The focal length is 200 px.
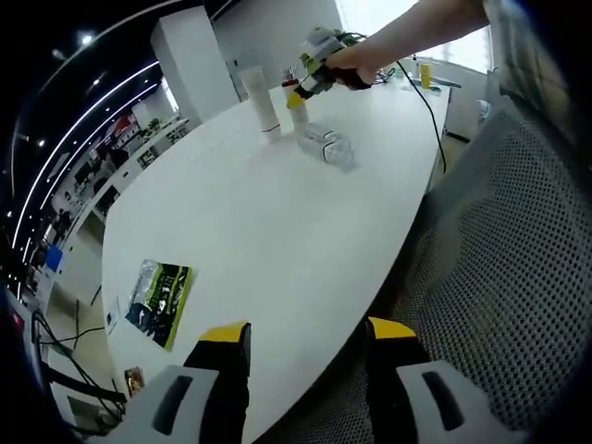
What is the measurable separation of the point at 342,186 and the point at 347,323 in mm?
176

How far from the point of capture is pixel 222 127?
2.155 feet

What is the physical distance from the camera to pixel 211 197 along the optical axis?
32.2 centimetres

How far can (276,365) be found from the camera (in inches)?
5.53

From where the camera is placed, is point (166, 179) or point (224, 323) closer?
point (224, 323)

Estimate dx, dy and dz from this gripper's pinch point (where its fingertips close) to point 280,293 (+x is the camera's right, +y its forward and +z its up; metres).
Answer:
(-0.022, 0.059, -0.008)

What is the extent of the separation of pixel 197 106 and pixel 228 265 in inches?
110.42

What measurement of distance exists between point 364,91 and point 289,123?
1.367 feet

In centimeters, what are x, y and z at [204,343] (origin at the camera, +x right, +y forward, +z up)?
(-5.1, 7.8, -5.6)

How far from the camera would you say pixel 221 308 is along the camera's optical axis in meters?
0.19

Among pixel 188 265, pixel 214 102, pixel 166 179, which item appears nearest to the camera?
pixel 188 265

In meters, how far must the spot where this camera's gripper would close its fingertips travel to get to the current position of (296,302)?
0.05

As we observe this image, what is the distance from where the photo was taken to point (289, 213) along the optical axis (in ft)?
0.81

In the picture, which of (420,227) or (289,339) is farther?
(420,227)

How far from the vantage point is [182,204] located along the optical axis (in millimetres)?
340

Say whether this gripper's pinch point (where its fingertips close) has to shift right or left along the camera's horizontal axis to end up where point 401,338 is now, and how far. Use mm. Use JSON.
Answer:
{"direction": "right", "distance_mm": 52}

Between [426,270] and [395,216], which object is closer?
[426,270]

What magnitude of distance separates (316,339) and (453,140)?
2.38m

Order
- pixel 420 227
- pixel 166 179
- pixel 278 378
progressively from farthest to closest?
pixel 166 179 > pixel 420 227 > pixel 278 378

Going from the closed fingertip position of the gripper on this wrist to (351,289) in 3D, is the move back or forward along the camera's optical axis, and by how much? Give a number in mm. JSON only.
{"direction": "forward", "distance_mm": 46}

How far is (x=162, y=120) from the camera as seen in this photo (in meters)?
3.31

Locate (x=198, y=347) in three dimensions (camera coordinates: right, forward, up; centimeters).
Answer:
(-5.3, 7.4, -5.6)

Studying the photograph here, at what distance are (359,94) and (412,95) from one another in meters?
0.21

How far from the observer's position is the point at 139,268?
0.856ft

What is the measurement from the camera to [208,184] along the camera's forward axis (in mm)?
359

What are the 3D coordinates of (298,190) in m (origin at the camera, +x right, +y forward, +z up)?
(-0.010, 0.274, 0.062)

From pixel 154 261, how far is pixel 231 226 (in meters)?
0.17
